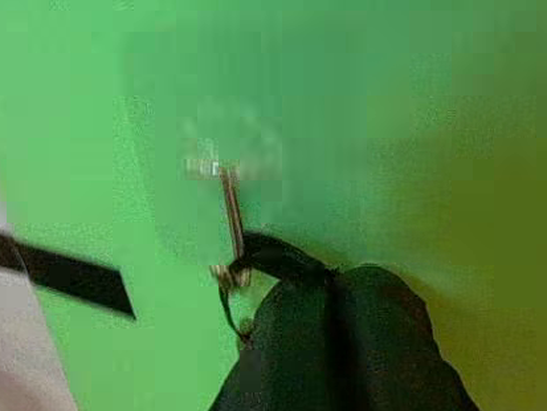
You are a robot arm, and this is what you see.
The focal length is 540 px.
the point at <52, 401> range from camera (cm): 22
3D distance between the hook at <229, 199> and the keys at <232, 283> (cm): 2
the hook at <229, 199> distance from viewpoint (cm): 11
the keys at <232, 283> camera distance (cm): 11
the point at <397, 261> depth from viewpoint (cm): 9
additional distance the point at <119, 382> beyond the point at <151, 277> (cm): 4
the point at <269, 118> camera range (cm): 10
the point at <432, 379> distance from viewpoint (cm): 7
